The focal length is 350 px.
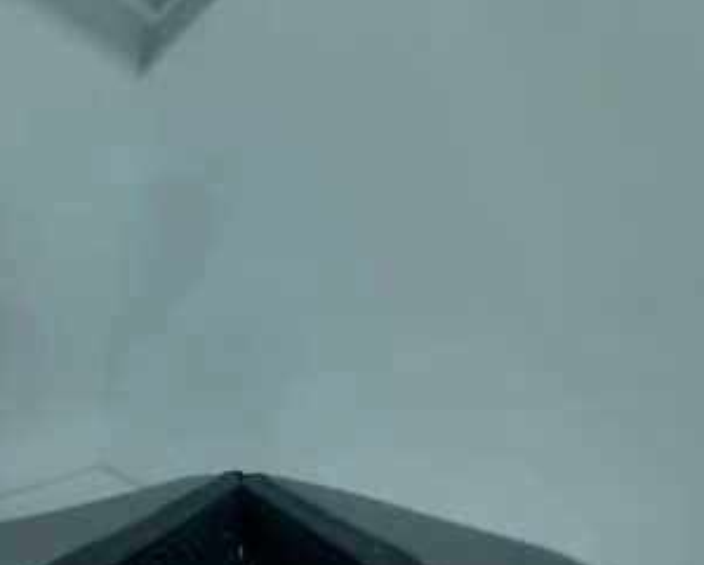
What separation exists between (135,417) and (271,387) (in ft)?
0.889

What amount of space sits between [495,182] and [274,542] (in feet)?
1.425

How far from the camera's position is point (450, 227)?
16.95 inches

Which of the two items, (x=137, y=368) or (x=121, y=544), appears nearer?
(x=121, y=544)

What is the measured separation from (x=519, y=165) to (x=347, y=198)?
21.3 cm

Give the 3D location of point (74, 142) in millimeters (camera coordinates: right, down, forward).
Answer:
(-466, -257, 471)

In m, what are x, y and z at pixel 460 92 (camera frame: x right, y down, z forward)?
(0.149, -0.242, 0.447)

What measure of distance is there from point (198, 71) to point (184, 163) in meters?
0.192

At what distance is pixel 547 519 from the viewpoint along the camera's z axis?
0.359m

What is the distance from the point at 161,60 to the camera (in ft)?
1.952

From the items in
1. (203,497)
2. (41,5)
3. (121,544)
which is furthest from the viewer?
(41,5)

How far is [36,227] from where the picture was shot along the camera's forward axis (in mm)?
412

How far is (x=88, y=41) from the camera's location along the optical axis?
475mm

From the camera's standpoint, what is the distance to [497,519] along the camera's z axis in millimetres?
371

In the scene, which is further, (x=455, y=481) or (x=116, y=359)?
(x=116, y=359)

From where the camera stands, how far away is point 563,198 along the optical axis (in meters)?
0.405

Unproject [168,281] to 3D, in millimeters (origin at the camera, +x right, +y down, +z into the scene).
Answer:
(-290, -3, 515)

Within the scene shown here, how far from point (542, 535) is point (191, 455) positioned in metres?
0.477

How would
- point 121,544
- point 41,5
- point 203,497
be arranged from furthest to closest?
point 41,5 → point 203,497 → point 121,544

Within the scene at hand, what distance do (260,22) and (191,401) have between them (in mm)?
658

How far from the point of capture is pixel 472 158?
0.434 meters

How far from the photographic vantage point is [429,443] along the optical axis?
1.320ft

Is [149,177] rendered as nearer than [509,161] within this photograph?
No
